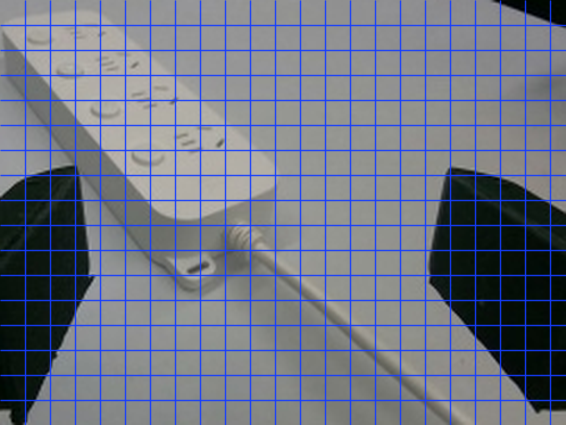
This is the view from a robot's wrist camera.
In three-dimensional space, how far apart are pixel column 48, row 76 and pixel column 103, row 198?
7.8 cm
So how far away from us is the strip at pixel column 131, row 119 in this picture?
24.0 cm
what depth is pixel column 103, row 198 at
23.7 cm
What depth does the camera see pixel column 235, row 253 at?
23.7 cm
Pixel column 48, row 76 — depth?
25.3 cm
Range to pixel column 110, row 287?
20.5 cm
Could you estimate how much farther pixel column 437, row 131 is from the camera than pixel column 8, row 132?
10.5 cm
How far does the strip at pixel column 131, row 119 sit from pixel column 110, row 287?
8.6 cm
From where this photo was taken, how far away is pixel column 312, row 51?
42.2 cm
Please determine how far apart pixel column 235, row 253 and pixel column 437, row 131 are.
19.9 cm
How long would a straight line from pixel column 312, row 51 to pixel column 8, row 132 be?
25.6 cm
